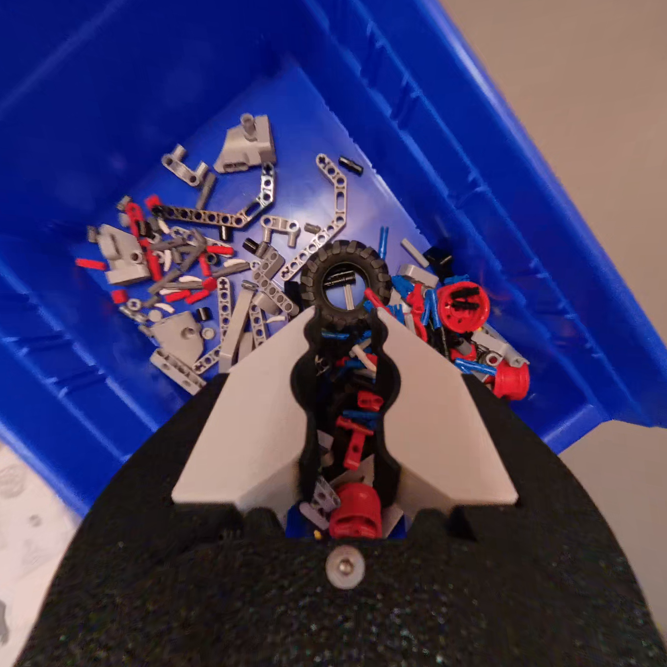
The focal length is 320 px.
How far back from the lens is the grey table located at (588, 168)?
1) 702 mm
2) 208 mm
3) 113 mm
4) 382 mm
2
the camera and point (389, 541) less than 120 mm apart?
1) No
2) Yes
2
How far is point (10, 507) beyond point (570, 319) as seen from the camera?
1) 18 mm
2) 54 mm
3) 32 mm
2
Which is closer to the camera if you compare point (527, 401) and point (579, 373)?
1) point (527, 401)
2) point (579, 373)
2
Tell me which of point (419, 74) and the black tyre located at (317, 289) is more distant from the lens.
1) the black tyre located at (317, 289)
2) point (419, 74)
1
